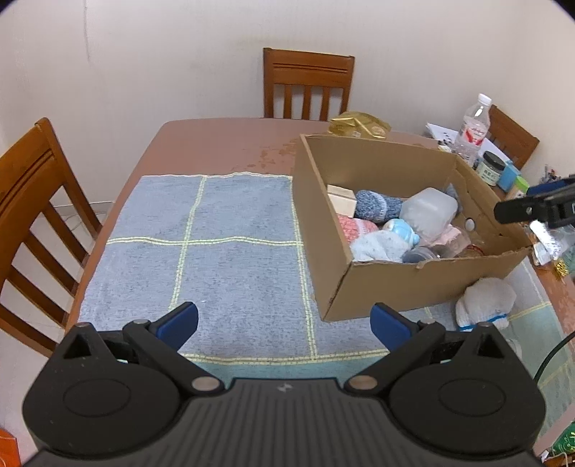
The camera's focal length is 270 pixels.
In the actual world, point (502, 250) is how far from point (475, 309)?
Point (475, 309) lies at a distance from point (502, 250) of about 137 mm.

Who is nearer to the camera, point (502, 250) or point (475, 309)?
Of point (502, 250) and point (475, 309), the shallower in depth is point (475, 309).

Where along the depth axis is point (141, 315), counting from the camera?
The depth of point (141, 315) is 248 mm.

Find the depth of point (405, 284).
Point (405, 284) sits 224 mm from the camera.

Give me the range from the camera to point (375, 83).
The depth of point (375, 83) is 1000 mm.

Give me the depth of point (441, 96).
Relative to the camera, point (441, 96) sits at a depth of 1033 mm.

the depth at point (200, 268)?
From the lens, point (200, 268) is about 300 mm away.

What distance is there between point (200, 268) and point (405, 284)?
The Euclidean distance from point (200, 268) to point (405, 284) measures 221 mm.

